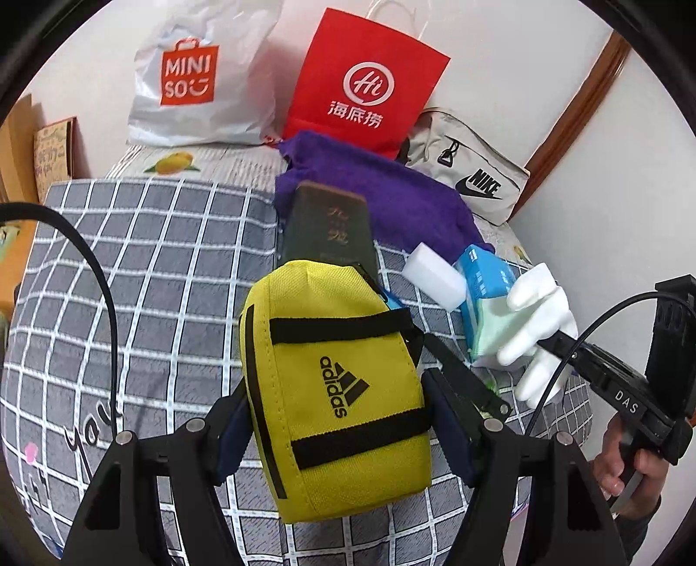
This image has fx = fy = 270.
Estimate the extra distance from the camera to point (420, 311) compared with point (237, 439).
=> by 22.2 centimetres
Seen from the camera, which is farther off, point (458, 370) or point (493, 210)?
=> That would be point (493, 210).
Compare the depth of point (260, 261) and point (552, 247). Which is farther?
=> That would be point (552, 247).
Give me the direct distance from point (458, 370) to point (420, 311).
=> Roughly 8.4 centimetres in a straight line.
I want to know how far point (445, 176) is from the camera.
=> It's about 47.7 centimetres away.
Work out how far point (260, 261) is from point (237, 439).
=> Looks like 20.0 centimetres.
